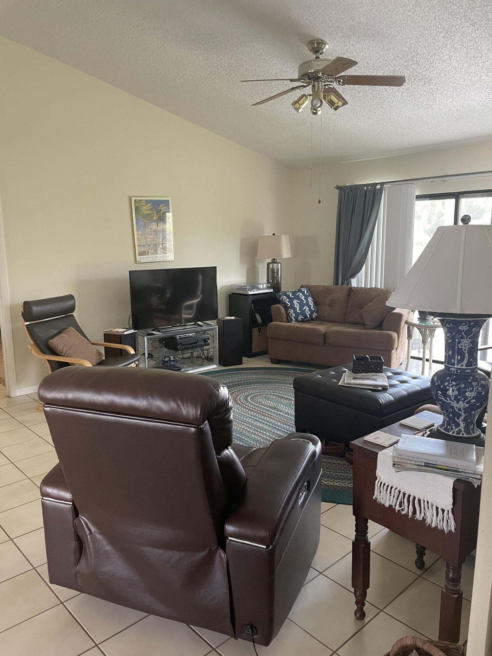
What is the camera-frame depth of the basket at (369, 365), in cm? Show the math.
Edge pixels: (352, 364), (383, 364)
Actual size parallel to the image plane: about 24.8 cm
Size in the image = 383 - 352 = 31 px
Focal length: about 490 px
Depth = focal length * actual size / size in the image = 490 * 24.8 / 31 = 392.0 cm
